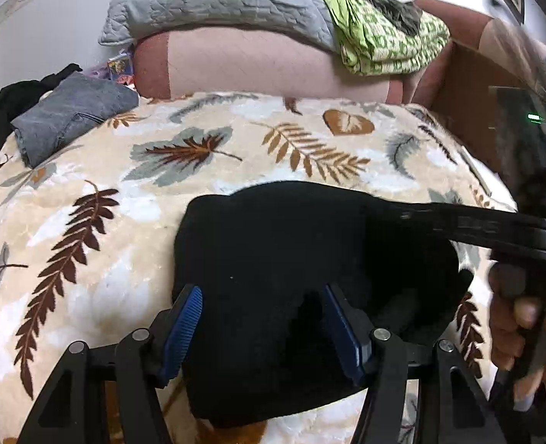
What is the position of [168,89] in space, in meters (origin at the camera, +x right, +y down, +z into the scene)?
(-0.239, -0.310, 0.452)

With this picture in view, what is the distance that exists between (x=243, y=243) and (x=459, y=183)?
1.372 ft

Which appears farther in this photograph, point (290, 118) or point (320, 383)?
point (290, 118)

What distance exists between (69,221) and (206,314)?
18.8 cm

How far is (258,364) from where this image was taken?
4.46 inches

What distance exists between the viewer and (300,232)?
0.164m

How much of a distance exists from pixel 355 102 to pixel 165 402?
68.7 centimetres

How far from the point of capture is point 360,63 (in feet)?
1.562

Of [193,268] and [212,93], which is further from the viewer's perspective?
[212,93]

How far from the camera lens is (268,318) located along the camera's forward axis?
0.423 ft

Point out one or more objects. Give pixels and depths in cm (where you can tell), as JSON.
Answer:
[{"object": "green patterned cloth", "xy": [389, 39]}, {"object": "black pants", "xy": [281, 267], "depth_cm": 14.8}, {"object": "quilted grey cover", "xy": [216, 5]}, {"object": "folded grey garment", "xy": [70, 112]}]

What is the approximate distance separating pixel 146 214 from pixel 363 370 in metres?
0.216

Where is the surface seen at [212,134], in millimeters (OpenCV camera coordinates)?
(-88, -130, 324)

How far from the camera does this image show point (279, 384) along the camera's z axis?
108 mm

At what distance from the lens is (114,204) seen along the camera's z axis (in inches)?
8.13

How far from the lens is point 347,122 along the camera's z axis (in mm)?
435

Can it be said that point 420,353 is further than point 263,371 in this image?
No

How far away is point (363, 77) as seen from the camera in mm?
544
